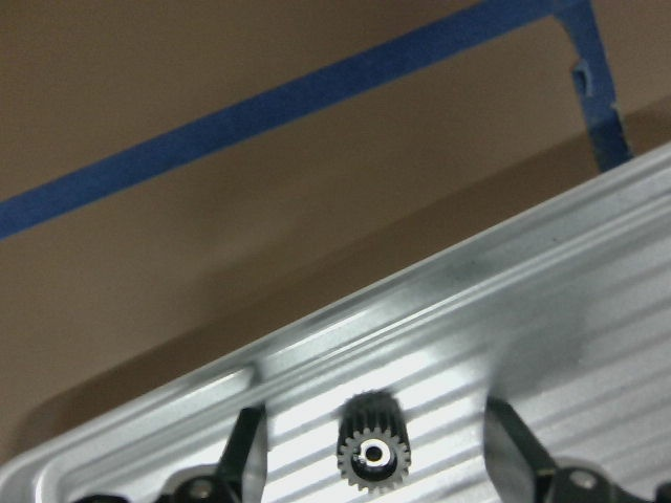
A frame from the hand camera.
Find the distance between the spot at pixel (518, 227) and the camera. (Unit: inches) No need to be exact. 5 inches.
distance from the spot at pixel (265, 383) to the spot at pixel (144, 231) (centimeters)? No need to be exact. 6 centimeters.
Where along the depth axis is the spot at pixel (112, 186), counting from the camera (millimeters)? 144 millimeters.
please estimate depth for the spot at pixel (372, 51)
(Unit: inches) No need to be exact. 5 inches.
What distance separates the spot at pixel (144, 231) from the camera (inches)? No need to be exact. 6 inches.
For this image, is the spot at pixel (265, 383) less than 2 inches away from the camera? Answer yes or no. No.
